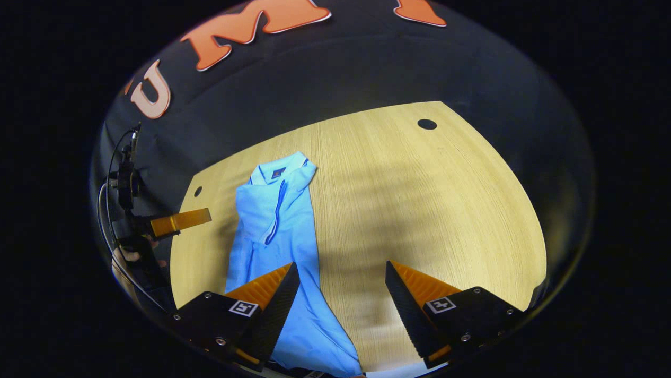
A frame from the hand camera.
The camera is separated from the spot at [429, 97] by 43 centimetres.
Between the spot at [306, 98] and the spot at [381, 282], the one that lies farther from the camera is the spot at [306, 98].
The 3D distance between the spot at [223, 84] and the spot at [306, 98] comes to 25 centimetres.
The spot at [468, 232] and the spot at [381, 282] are 17 centimetres apart.
